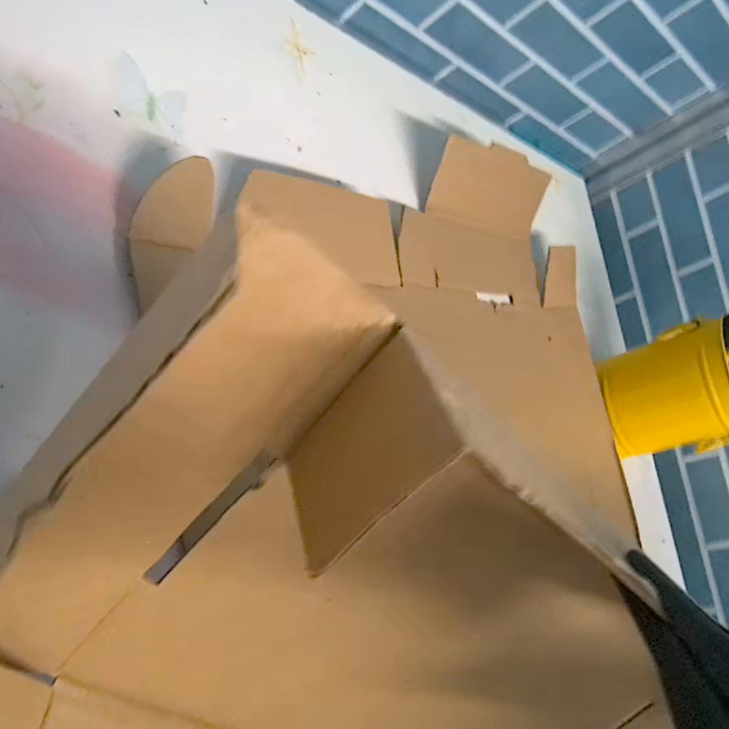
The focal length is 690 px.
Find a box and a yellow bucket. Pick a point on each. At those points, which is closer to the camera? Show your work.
Box: pixel (280, 603), depth ≈ 24.0 cm
Yellow bucket: pixel (670, 381), depth ≈ 59.1 cm
Depths: 24.0 < 59.1
Answer: box
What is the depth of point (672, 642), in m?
0.213
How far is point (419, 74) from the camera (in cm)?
60.7
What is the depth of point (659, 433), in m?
0.613
